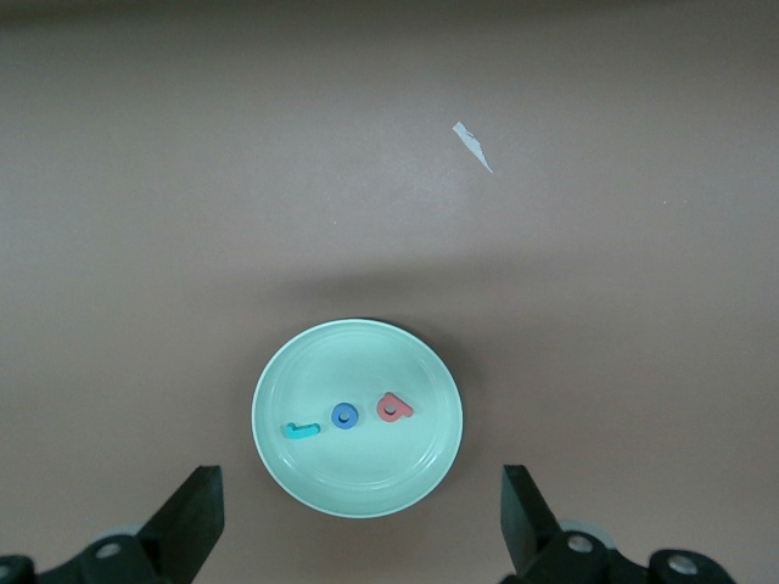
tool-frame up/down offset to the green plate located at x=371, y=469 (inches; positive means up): -5.4
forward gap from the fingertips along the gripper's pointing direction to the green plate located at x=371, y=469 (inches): 11.7
